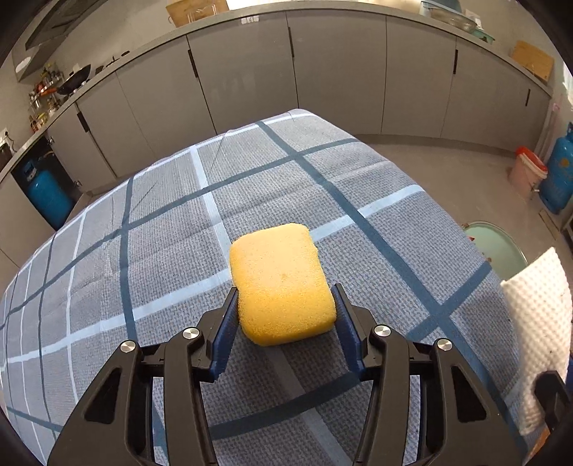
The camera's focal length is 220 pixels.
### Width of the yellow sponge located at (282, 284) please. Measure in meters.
0.047 m

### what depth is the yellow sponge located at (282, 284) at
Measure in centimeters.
11.2 cm

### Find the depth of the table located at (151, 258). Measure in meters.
0.173 m

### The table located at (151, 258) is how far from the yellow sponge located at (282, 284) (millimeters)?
133 mm

